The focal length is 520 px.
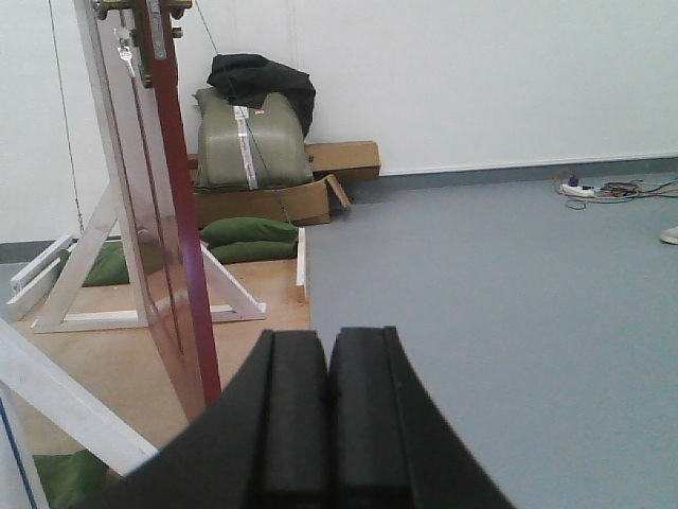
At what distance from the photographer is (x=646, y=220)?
274.1 cm

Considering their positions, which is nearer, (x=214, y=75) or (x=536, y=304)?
(x=536, y=304)

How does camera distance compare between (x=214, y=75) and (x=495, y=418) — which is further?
(x=214, y=75)

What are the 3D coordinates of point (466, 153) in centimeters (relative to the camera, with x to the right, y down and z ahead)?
(91.0, -50.9, 343.4)

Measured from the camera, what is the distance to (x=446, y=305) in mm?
2020

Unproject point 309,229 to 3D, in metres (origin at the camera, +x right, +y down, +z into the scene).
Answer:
(-0.098, -0.008, 2.897)

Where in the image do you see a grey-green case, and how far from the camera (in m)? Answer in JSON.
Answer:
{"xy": [252, 142], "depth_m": 2.801}

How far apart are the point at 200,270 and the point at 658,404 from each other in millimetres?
1296

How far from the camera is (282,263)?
2446 mm

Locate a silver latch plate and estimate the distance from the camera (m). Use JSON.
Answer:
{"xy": [160, 28], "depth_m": 0.862}

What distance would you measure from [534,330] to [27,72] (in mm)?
2421

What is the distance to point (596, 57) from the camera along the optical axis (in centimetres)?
325.7

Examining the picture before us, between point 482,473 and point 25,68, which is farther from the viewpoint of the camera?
point 25,68

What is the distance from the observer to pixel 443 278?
2250mm

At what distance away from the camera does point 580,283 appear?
2140 mm

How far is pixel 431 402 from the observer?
105 mm

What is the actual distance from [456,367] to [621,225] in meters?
1.58

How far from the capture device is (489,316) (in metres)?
1.93

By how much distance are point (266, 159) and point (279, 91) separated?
471 mm
